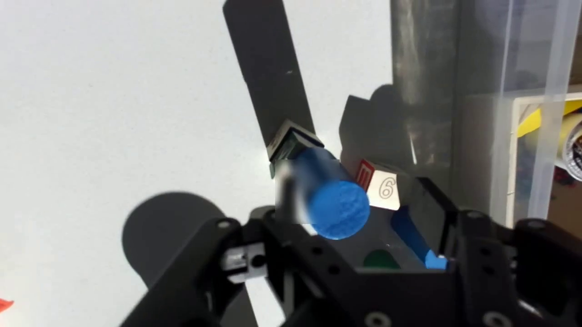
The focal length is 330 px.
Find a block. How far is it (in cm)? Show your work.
Location: (376, 180)
Opposite edges: (373, 205), (385, 167)
Size in the image = sqrt((385 - 373)^2 + (205 - 167)^2) = 40 px
True size: about 3.1 cm
Distance = focal length * true size / size in the image = 330 * 3.1 / 40 = 25.6 cm
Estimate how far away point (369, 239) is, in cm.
30.0
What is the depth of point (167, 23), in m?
0.225
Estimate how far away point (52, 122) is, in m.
0.234
